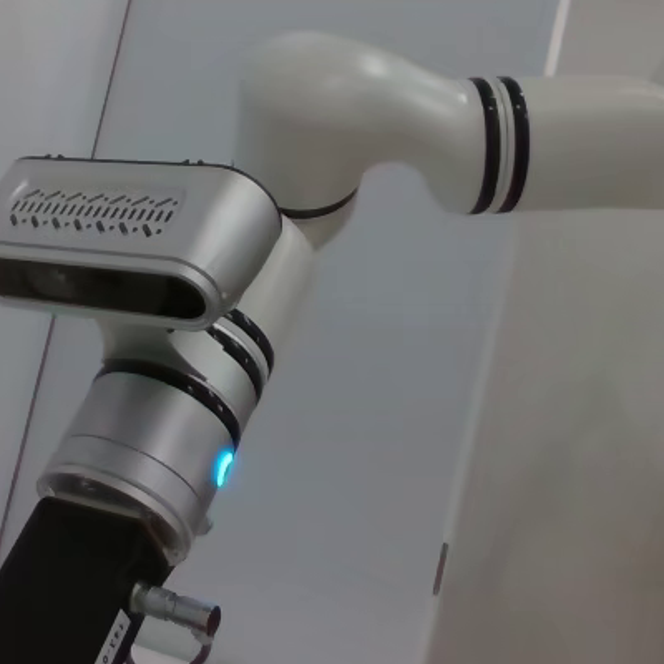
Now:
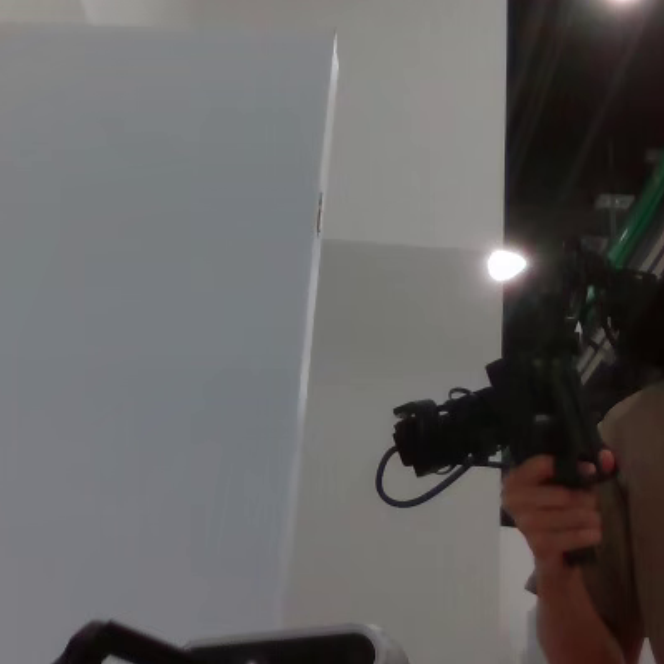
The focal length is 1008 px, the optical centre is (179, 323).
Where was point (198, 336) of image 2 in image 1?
out of view
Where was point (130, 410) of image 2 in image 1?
[376, 33]
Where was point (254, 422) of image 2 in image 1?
[505, 43]
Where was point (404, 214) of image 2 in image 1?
out of view
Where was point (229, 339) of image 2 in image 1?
out of view
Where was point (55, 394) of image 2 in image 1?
[302, 16]
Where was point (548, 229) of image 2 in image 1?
out of view
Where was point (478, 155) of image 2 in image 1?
out of view
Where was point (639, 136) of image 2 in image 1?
out of view
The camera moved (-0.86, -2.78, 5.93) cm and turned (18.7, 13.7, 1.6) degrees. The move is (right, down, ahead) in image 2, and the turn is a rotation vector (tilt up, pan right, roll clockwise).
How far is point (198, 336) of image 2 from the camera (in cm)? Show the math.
In image 1: out of view, so can't triangulate
Depth by eye: about 86.0 cm
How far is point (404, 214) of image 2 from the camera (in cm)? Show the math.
In image 1: out of view, so can't triangulate
Depth by eye: about 190.5 cm
